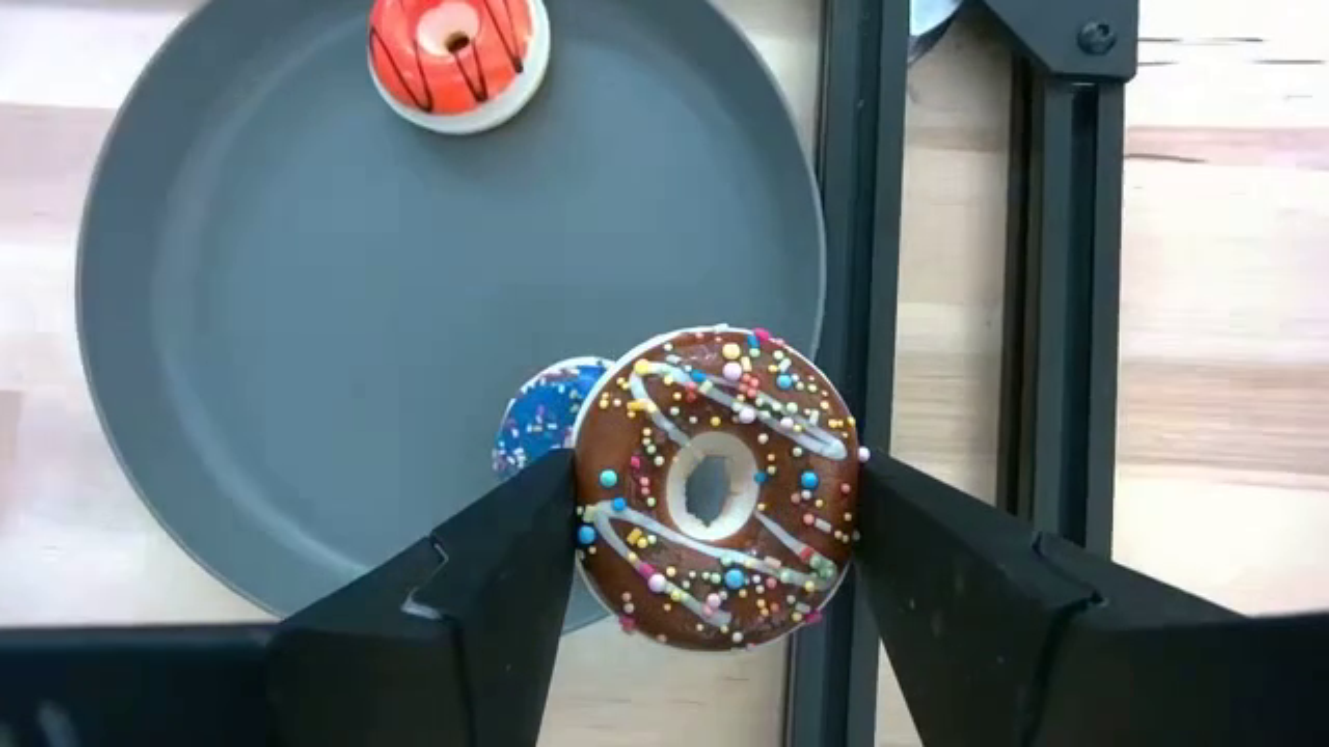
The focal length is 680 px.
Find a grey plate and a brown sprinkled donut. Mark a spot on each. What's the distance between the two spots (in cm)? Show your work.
Grey plate: at (347, 266), depth ≈ 19.3 cm
Brown sprinkled donut: at (713, 584), depth ≈ 9.4 cm
Difference across the image ≈ 11.4 cm
Depth difference = 19.3 − 9.4 = 9.9 cm
Total distance = √(difference across the image² + depth difference²) = √(11.4² + 9.9²) = 15.1 cm
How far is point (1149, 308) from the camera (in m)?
0.185
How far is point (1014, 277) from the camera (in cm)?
18.3
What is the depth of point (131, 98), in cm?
17.7
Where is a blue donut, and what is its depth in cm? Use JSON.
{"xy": [543, 411], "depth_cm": 16.8}
